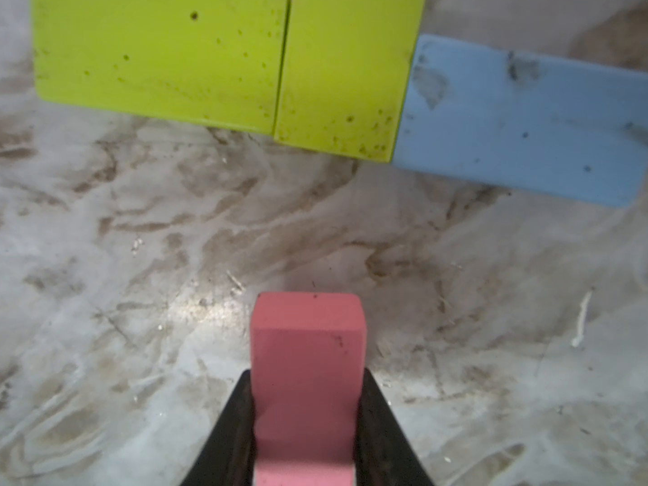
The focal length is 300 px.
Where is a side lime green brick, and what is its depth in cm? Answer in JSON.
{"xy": [148, 44], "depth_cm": 7.1}
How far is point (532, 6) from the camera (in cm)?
7.9
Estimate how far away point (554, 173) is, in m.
0.07
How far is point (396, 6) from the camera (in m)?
0.07
